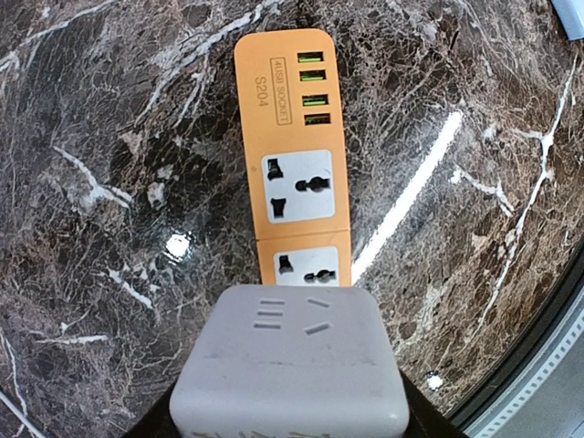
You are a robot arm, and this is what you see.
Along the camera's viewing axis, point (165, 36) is 15 cm out.
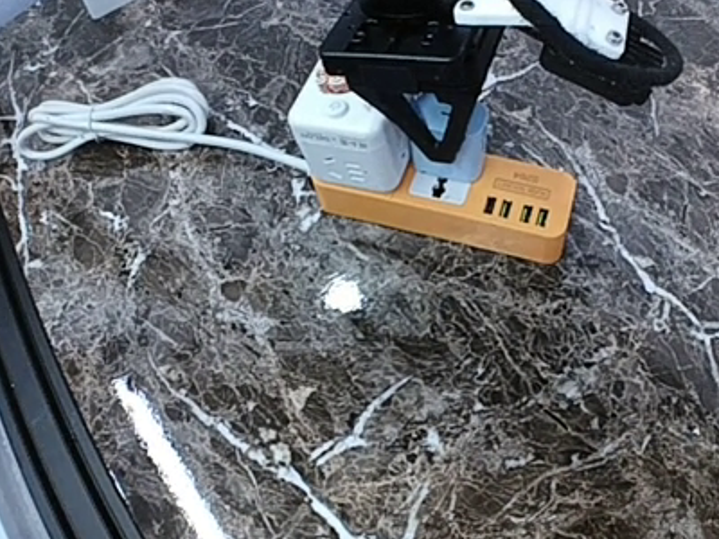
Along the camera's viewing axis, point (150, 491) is 33 cm out.
